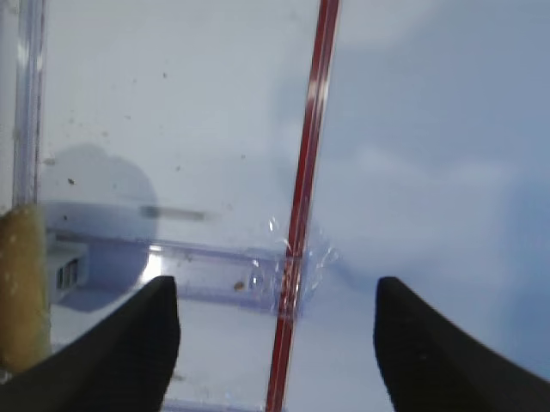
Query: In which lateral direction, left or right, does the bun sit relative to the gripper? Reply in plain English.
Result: Left, I think.
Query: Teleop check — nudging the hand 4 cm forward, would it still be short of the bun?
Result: Yes.
